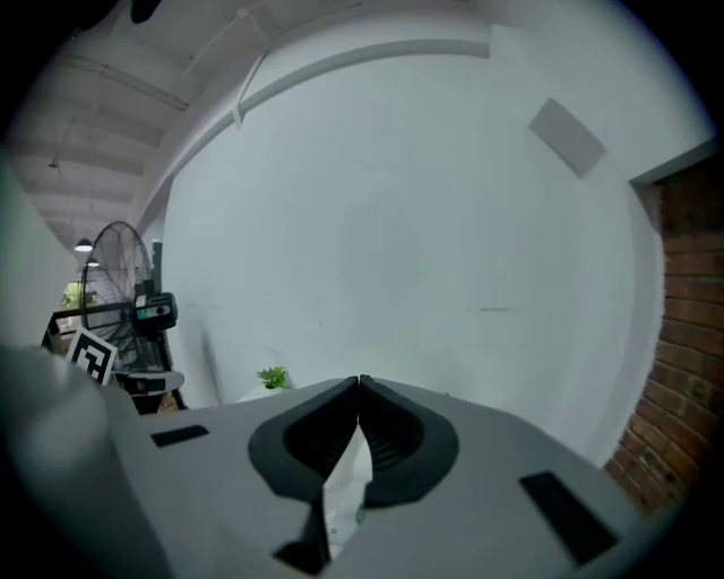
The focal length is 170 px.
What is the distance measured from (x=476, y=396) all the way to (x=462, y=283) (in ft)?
1.027

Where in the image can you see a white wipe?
(345, 481)

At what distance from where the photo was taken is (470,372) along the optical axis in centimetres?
37.6

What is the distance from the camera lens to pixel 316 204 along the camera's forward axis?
45.3 cm

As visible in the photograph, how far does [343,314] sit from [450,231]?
1.136 ft

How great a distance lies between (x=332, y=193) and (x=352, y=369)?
50.0cm

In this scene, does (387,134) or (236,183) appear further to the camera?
(236,183)

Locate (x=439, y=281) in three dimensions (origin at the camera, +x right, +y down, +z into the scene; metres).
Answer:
(0.182, -0.028, 0.386)

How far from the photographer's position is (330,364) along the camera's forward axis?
47.9 centimetres

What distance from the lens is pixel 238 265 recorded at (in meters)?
0.555

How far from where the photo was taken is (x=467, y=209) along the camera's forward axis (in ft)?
1.151

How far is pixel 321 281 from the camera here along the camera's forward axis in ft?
1.533

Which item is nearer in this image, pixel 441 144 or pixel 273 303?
pixel 441 144

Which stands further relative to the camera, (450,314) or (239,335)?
(239,335)

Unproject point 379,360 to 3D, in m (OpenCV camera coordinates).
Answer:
(0.045, 0.181, 0.439)

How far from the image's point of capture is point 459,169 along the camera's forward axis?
34.2 cm

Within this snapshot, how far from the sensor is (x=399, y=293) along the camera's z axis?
41.4cm

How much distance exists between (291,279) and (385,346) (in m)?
0.334
